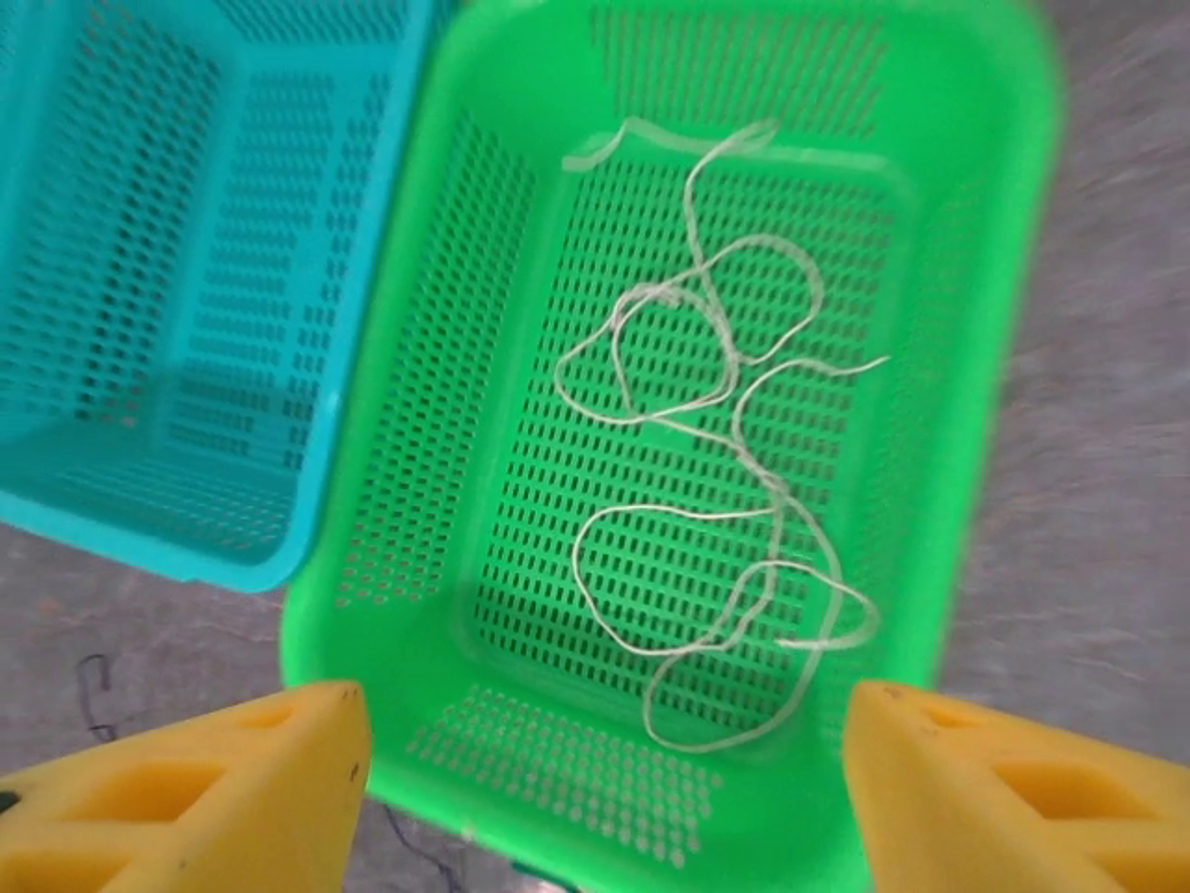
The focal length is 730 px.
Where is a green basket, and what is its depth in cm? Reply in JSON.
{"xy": [906, 166], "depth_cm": 34.7}
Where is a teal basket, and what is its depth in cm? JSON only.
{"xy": [199, 153], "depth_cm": 48.1}
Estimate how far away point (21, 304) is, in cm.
41.3
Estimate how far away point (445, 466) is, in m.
0.385
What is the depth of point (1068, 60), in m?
0.344
